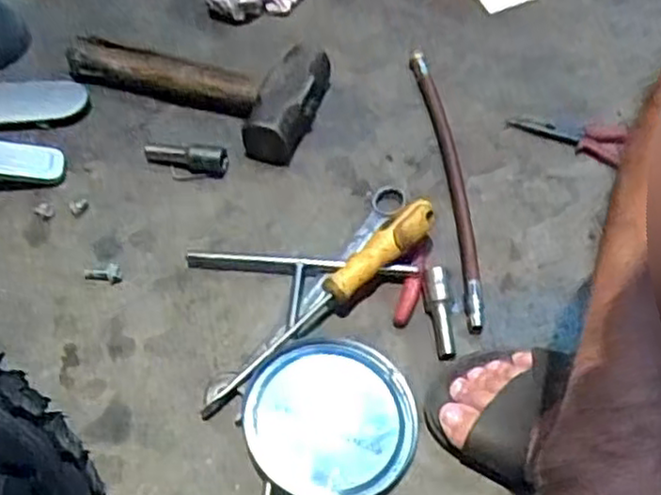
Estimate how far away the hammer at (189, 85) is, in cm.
71.1
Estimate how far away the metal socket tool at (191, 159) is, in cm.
66.4
